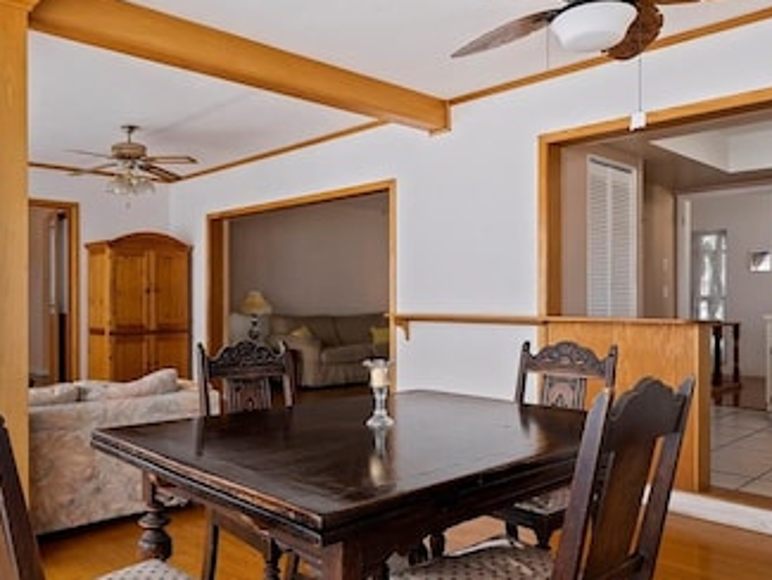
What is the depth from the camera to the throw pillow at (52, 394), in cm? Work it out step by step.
Edge pixels: (28, 396), (83, 391)
Real size across the view: about 26.6 cm
Apparent size = sqrt((83 - 28)^2 + (396 - 391)^2) = 55 px
Focal length: about 670 px
Depth = focal length * real size / apparent size = 670 * 26.6 / 55 = 324.0 cm
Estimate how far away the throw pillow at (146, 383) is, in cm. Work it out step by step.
Edge pixels: (104, 393), (179, 378)
Real size across the view: about 39.6 cm
Apparent size = sqrt((179 - 104)^2 + (393 - 378)^2) = 76 px
Depth = focal length * real size / apparent size = 670 * 39.6 / 76 = 349.1 cm
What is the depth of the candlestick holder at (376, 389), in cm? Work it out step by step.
Edge pixels: (376, 357), (379, 429)
Real size across the view: about 21.4 cm
Apparent size = sqrt((379 - 376)^2 + (429 - 357)^2) = 72 px
Depth = focal length * real size / apparent size = 670 * 21.4 / 72 = 199.1 cm
